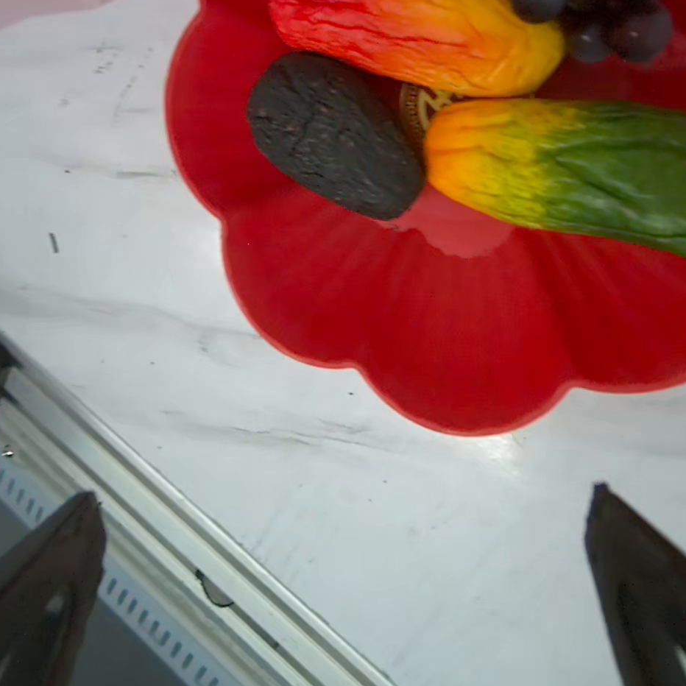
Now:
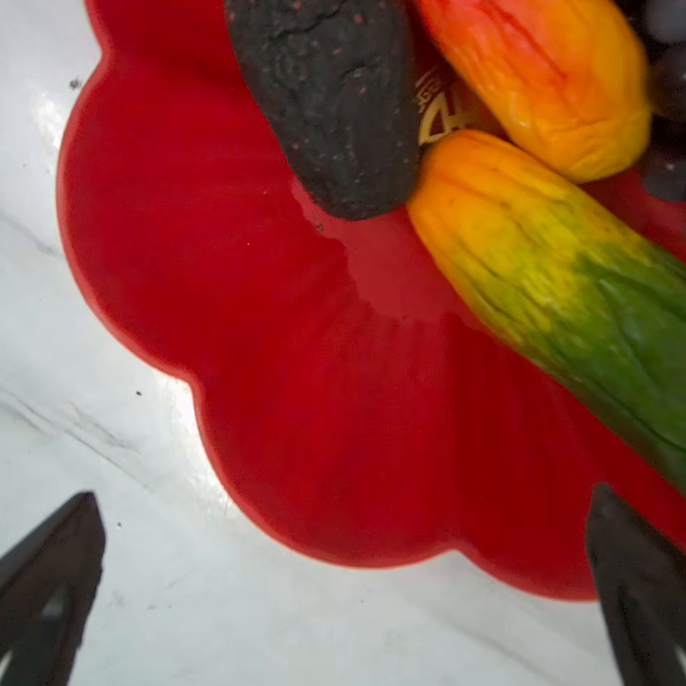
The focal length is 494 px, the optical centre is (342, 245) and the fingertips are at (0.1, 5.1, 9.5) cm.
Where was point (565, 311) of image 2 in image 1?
[546, 192]
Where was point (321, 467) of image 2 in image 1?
[464, 378]
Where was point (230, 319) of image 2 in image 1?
[364, 317]
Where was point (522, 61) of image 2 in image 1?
[434, 54]
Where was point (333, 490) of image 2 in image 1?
[479, 387]
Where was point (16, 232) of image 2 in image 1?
[239, 336]
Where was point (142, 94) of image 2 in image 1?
[249, 224]
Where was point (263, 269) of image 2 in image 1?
[372, 275]
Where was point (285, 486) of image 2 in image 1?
[447, 400]
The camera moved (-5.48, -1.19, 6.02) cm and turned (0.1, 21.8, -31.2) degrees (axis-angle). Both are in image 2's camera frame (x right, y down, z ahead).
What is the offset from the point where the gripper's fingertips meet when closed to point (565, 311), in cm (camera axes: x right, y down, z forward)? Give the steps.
Same point in image 1: (546, 192)
Lens distortion: small
Without the rotation = (546, 192) rotated by (-0.1, -21.8, 31.2) degrees = (354, 253)
Shift in x = 354 - 565 = -211 px
Pixels from centre = 354 - 342 = 12 px
Depth = (focal length * move right - pixels from centre * move ahead) / shift = (494 * (-5.48) - 12 * 6.02) / (-211) = (-2707.12 - 72.24) / (-211) = -2779.36 / (-211) = 13.2 cm
Right of the camera = (x - centre x) * depth / focal length = (565 - 342) * 13.2 / 494 = 6.0 cm
Down from the camera = (y - centre y) * depth / focal length = (311 - 245) * 13.2 / 494 = 1.8 cm
Offset = (right, down, depth) - fingertips = (6.0, 1.8, 13.2) - (0.1, 5.1, 9.5) = (5.9, -3.3, 3.7) cm
Is that point where the fingertips would close? no
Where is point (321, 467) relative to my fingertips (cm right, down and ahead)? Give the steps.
Same point in image 1: (464, 378)
Lens distortion: small
Without the rotation = (464, 378) rotated by (-0.1, -21.8, 31.2) degrees = (195, 373)
Shift in x = 195 - 321 = -126 px
Pixels from centre = 195 - 342 = -147 px
Depth = (focal length * move right - pixels from centre * move ahead) / shift = (494 * (-5.48) - (-147) * 6.02) / (-126) = (-2707.12 - (-884.94)) / (-126) = -1822.18 / (-126) = 14.5 cm
Right of the camera ~ -0.6 cm
Down from the camera ~ 6.1 cm
Offset = (right, down, depth) - fingertips = (-0.6, 6.1, 14.5) - (0.1, 5.1, 9.5) = (-0.7, 1.0, 5.0) cm
Is that point where the fingertips would close? no
